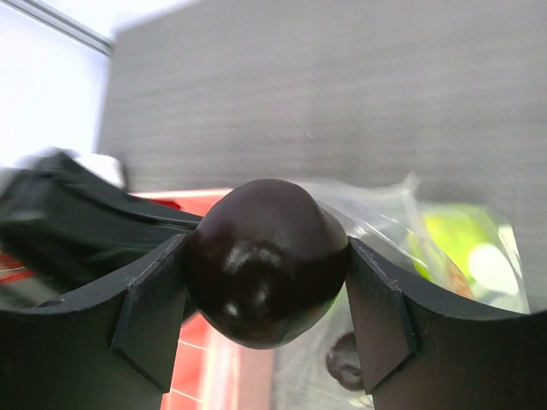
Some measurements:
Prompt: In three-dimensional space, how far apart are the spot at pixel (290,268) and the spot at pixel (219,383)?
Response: 11.6 in

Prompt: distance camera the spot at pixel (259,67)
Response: 19.1 in

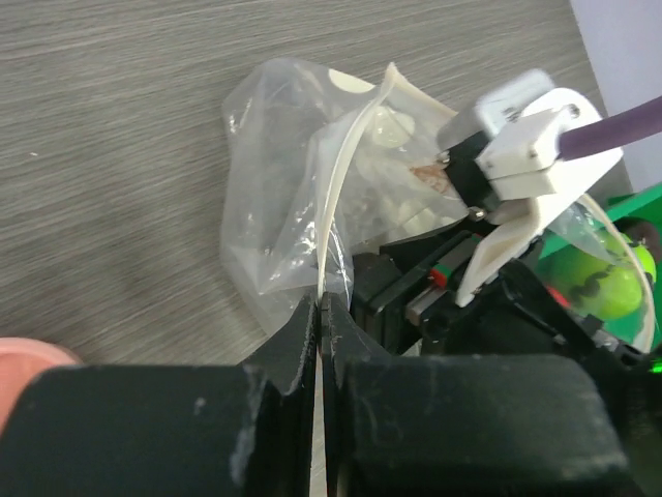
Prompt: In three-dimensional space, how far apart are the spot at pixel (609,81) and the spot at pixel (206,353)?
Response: 22.6 in

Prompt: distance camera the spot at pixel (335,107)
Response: 11.6 in

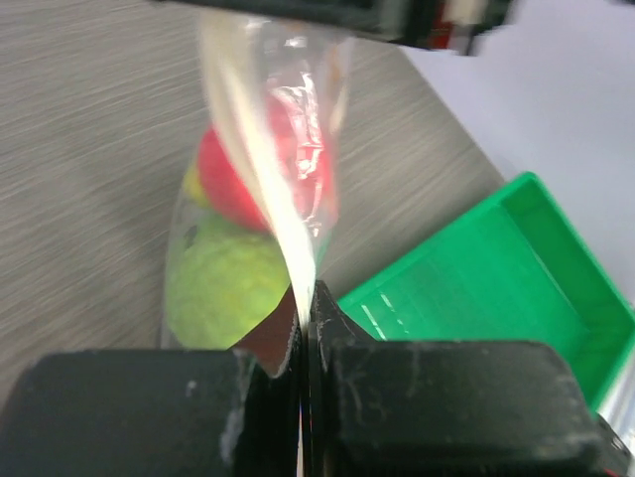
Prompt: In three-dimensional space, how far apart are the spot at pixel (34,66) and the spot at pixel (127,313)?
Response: 9.7 in

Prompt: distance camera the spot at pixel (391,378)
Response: 1.3 in

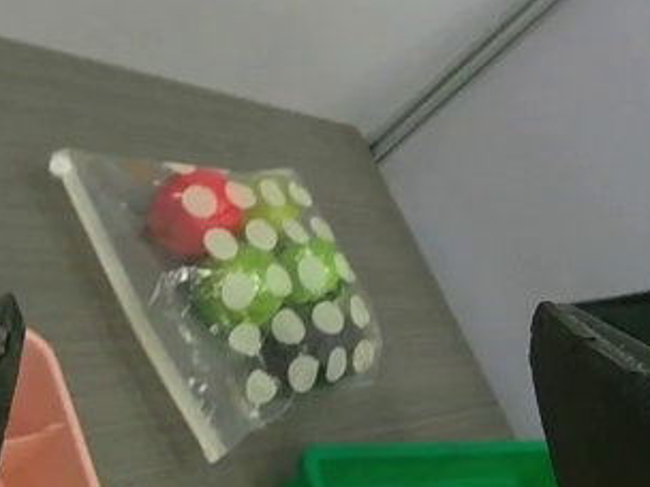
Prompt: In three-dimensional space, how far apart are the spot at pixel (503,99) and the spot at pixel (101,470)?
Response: 27.0 in

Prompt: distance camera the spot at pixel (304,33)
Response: 36.0 in

